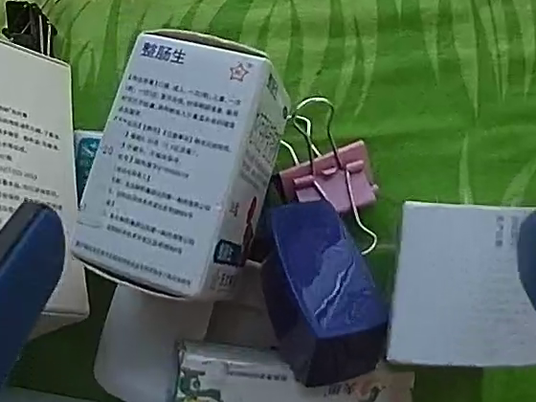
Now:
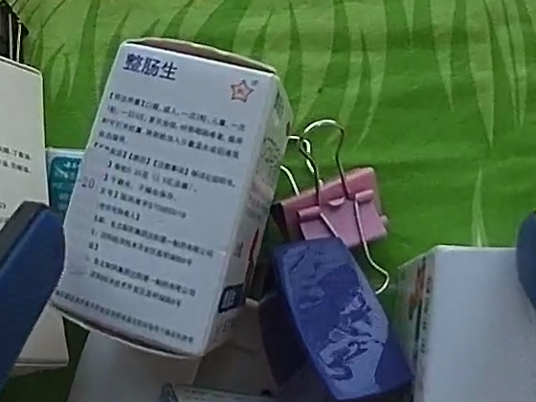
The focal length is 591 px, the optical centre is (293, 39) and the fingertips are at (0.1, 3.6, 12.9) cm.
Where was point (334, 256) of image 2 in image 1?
[324, 217]
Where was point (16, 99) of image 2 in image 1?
[48, 87]
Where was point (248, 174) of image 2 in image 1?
[242, 142]
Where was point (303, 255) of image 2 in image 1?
[292, 215]
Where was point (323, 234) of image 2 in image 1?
[315, 198]
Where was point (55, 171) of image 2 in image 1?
[82, 150]
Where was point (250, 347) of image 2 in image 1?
[256, 307]
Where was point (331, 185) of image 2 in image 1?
[325, 156]
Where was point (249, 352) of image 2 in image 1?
[255, 311]
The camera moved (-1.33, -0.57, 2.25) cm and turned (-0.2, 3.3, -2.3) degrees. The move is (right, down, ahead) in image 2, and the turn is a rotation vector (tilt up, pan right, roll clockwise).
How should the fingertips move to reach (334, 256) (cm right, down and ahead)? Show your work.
Match in image 1: (324, 217)
Lens distortion: noticeable, but triangulation still works here
Without the rotation = (324, 217) rotated by (0.2, -3.3, 2.3) degrees = (283, 215)
Disparity in x = 283 - 334 = -51 px
Pixels from centre = 283 - 293 = -10 px
Depth = (focal length × move right - pixels from centre × move ahead) / disparity = (591 × (-1.33) - (-10) × 2.25) / (-51) = (-786.03 - (-22.5)) / (-51) = -763.53 / (-51) = 15.0 cm
Right of the camera ≈ 1.1 cm
Down from the camera ≈ 5.8 cm
From the fingertips = (right, down, depth) - fingertips = (1.1, 5.8, 15.0) - (0.1, 3.6, 12.9) = (1.0, 2.2, 2.1) cm
Between the fingers? no
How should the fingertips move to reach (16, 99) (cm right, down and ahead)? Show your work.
Match in image 1: (48, 87)
Lens distortion: noticeable, but triangulation still works here
Without the rotation = (48, 87) rotated by (0.2, -3.3, 2.3) degrees = (5, 75)
Disparity in y = 75 - 99 = -24 px
Pixels from centre = 75 - 39 = 36 px
Depth = (focal length × move down - pixels from centre × move ahead) / disparity = (591 × (-0.57) - 36 × 2.25) / (-24) = (-336.87 - 81) / (-24) = -417.87 / (-24) = 17.4 cm
Right of the camera ≈ -8.9 cm
Down from the camera ≈ 1.9 cm
From the fingertips = (right, down, depth) - fingertips = (-8.9, 1.9, 17.4) - (0.1, 3.6, 12.9) = (-9.0, -1.7, 4.5) cm
Between the fingers? no
